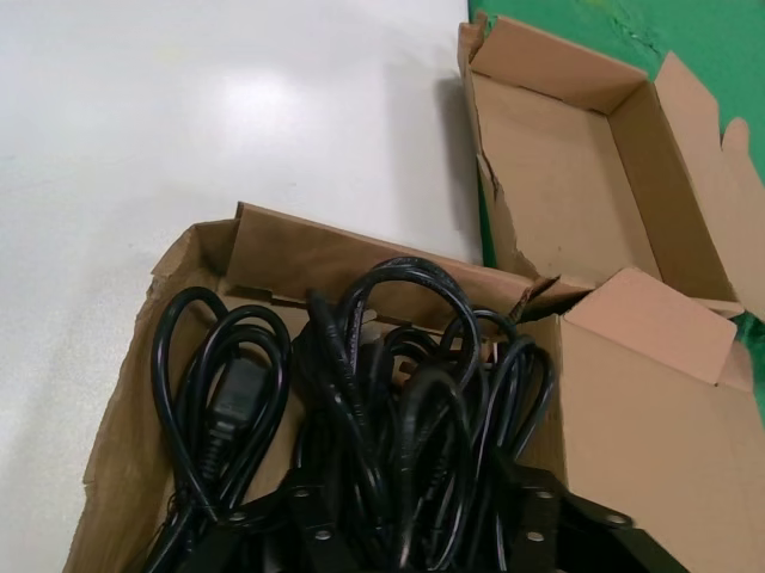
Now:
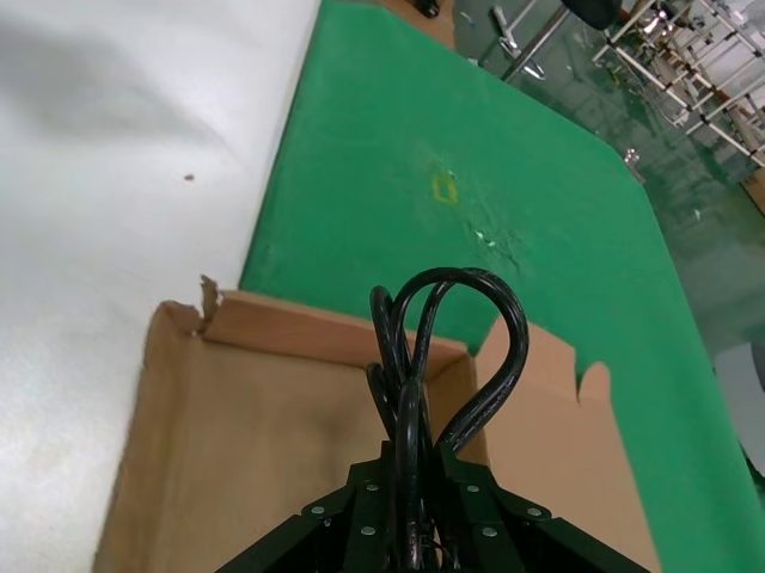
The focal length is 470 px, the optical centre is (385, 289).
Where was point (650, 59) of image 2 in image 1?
out of view
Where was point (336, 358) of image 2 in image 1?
[550, 89]
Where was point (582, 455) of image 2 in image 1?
[731, 180]
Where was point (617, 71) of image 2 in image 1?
out of view
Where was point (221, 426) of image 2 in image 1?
[492, 120]
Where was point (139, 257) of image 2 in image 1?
[408, 26]
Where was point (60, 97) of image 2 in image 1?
out of view
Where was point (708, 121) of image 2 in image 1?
out of view
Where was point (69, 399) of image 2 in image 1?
[403, 99]
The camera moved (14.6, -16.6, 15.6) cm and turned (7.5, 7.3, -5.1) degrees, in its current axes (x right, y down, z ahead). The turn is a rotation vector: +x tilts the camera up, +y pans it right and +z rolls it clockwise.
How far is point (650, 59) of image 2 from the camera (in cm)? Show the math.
In image 1: out of view, so can't triangulate
Estimated depth: about 399.9 cm
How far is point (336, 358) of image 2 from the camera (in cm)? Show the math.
In image 1: (550, 89)
Lens distortion: small
With the camera's turn undone = (550, 89) rotated by (-7.5, -7.3, 5.1) degrees = (493, 175)
Shift in y = 175 - 358 = -183 px
Pixels from centre = 175 - 289 = -114 px
Depth = (focal length * move down - pixels from centre * move ahead) / shift = (470 * (-16.6) - (-114) * 15.6) / (-183) = (-7802 - (-1778.4)) / (-183) = -6023.6 / (-183) = 32.9 cm
